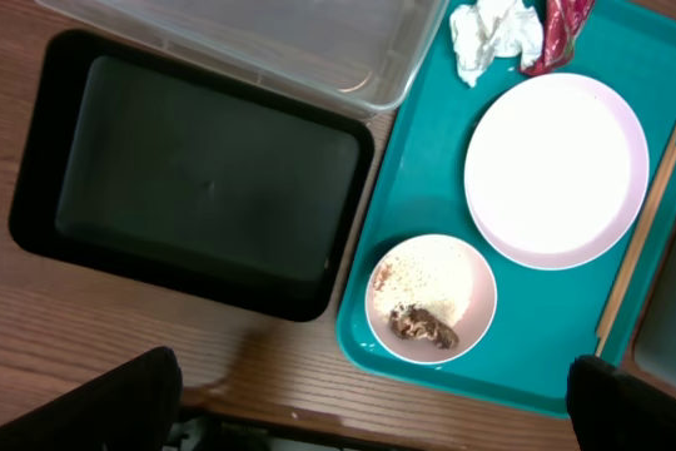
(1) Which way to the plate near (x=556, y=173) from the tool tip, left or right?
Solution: right
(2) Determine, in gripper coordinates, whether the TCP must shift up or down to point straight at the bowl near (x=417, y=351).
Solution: down
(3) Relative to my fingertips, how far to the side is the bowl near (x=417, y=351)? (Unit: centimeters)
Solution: right by 3.9 centimeters
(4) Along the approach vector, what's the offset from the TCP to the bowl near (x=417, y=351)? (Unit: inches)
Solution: 8.8 inches
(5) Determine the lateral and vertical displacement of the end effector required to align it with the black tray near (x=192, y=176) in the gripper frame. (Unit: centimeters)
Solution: left by 16.8 centimeters / down by 5.0 centimeters
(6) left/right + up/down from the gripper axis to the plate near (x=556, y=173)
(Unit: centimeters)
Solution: right by 18.0 centimeters / down by 5.8 centimeters
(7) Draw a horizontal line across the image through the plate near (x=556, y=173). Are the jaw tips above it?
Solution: no
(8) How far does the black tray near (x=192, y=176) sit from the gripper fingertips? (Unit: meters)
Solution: 0.333 meters
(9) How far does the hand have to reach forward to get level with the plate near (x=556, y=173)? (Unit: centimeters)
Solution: 31.6 centimeters
